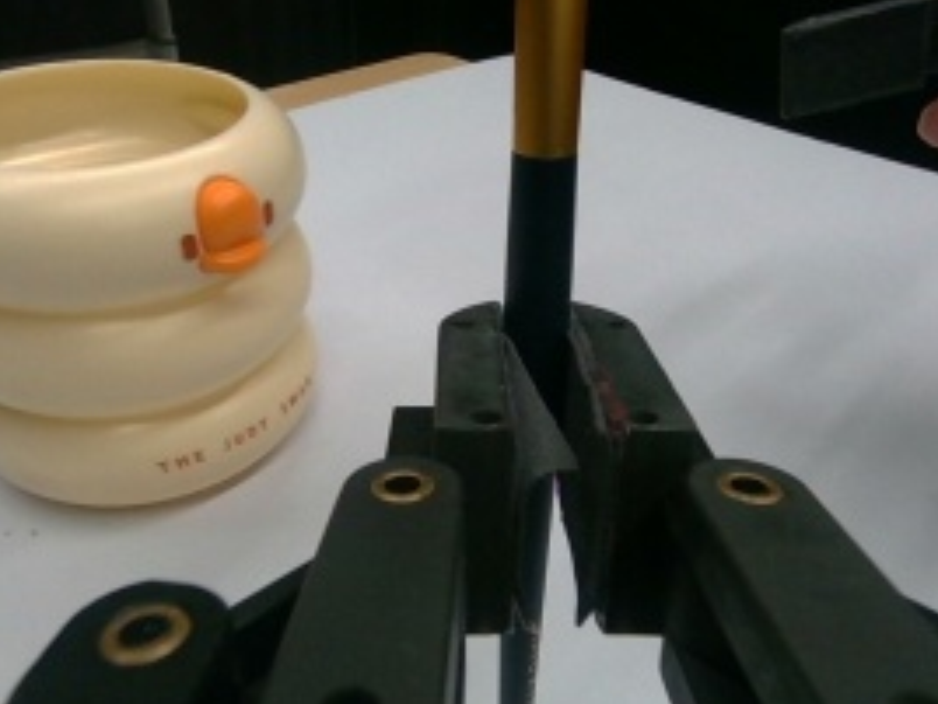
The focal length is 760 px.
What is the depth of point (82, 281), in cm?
16.3
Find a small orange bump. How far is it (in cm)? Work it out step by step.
Location: (229, 215)
Edge pixels: (231, 180), (231, 271)
Apparent size = 271 - 180 = 91 px
Physical size ≈ 2.0 cm
Depth = focal length * physical size / apparent size = 760 * 2.0 / 91 = 16.7 cm
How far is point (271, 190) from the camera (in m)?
0.183
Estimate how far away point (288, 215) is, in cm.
19.7
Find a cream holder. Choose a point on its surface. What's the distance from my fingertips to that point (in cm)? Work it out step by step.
Where the fingertips would meet: at (520, 384), depth ≈ 11.4 cm
Cream holder: at (82, 183), depth ≈ 15.8 cm
Forward = object depth - fingertip depth = 15.8 - 11.4 = 4.4 cm
Right of the fingertips ≈ -8.8 cm
Down from the fingertips ≈ -3.9 cm
Straight-line distance = sqrt(forward^2 + right^2 + down^2) = sqrt(4.4^2 + (-8.8)^2 + (-3.9)^2) = 10.6 cm
